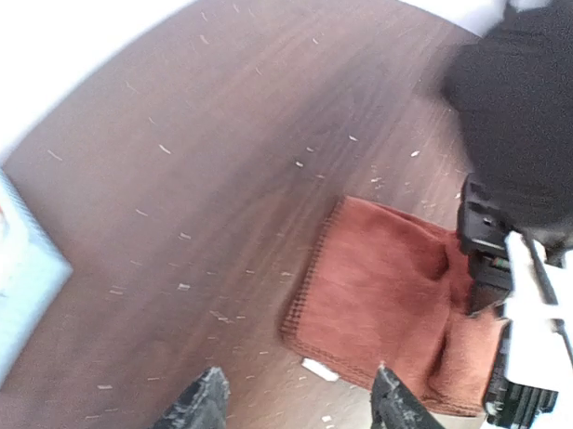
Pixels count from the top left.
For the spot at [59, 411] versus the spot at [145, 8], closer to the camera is the spot at [59, 411].
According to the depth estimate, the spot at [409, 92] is 35.5 centimetres from the camera.
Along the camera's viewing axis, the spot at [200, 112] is 35.4 centimetres out.
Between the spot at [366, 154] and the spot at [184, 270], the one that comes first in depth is the spot at [184, 270].
